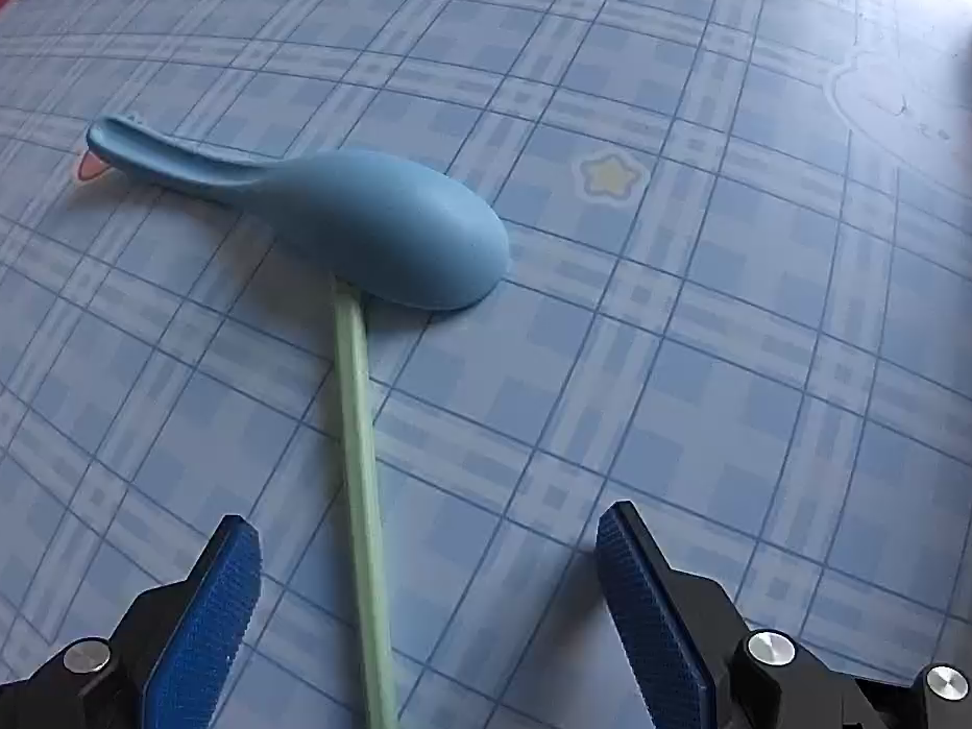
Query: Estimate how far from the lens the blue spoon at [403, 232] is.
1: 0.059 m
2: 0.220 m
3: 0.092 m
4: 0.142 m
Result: 4
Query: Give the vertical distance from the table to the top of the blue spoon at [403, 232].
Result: 0.018 m
